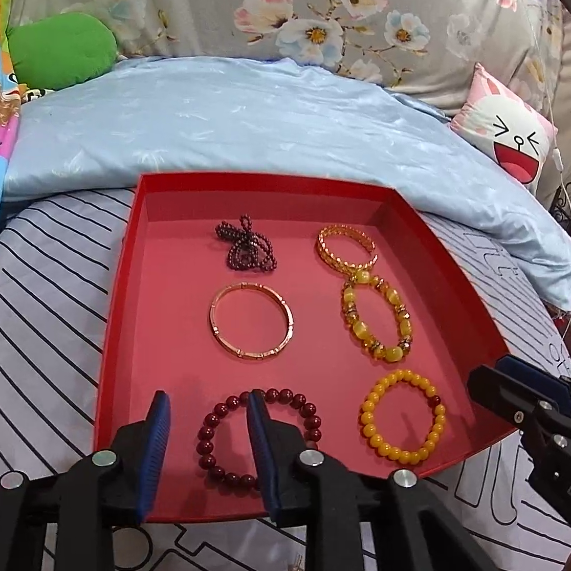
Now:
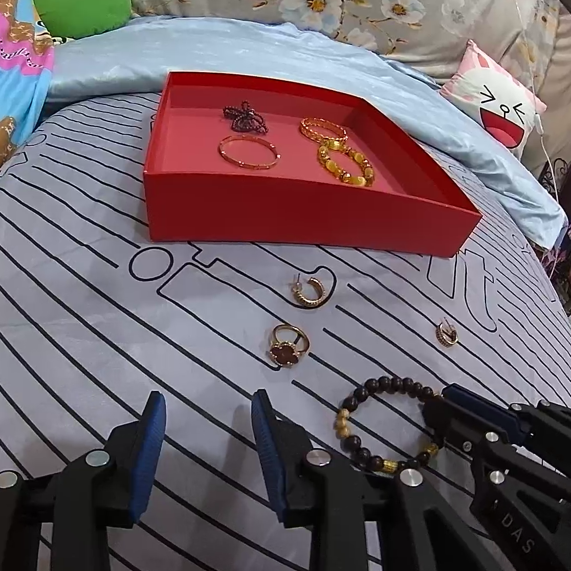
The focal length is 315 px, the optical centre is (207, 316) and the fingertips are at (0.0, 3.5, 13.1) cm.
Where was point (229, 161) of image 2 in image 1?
[224, 349]
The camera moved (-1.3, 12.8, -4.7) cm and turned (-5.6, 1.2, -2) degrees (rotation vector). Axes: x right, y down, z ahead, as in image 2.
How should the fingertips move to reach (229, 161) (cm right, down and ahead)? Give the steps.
Match in image 1: (224, 349)
Lens distortion: too large to triangulate
Depth by eye: about 23.8 cm
Right of the camera: about 1.9 cm
Down from the camera: about -12.8 cm
Offset = (right, down, depth) - fingertips = (1.9, -12.8, 23.8) - (0.0, 3.5, 13.1) = (1.9, -16.3, 10.7) cm
If I closed now, would that point be between the fingertips? no
